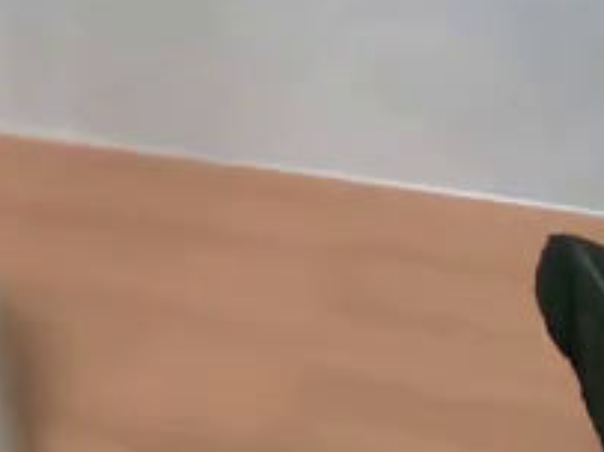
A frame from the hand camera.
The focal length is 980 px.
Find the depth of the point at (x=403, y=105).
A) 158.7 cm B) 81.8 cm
B) 81.8 cm
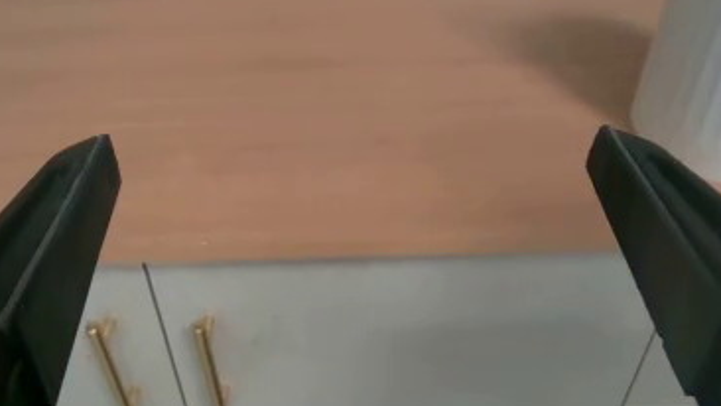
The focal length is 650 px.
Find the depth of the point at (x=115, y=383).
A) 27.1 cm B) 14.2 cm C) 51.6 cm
C) 51.6 cm
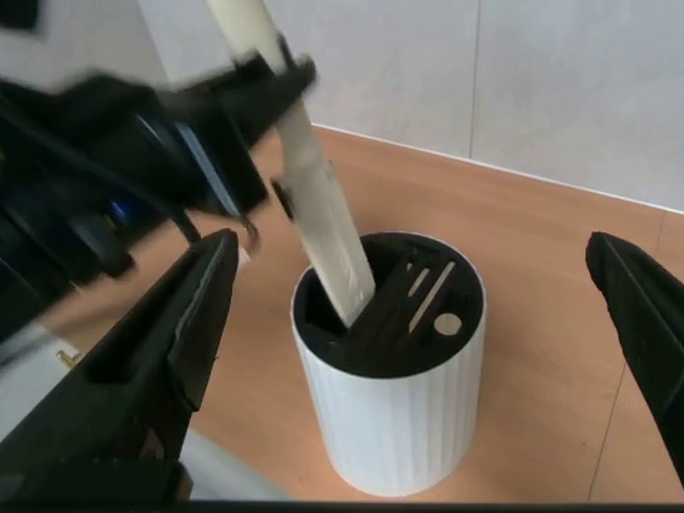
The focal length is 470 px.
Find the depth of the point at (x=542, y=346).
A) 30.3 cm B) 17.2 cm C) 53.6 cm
C) 53.6 cm
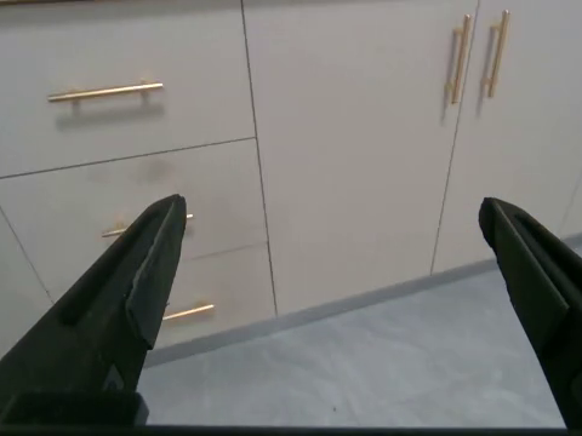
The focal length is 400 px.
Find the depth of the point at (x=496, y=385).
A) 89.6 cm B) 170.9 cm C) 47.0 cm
A) 89.6 cm
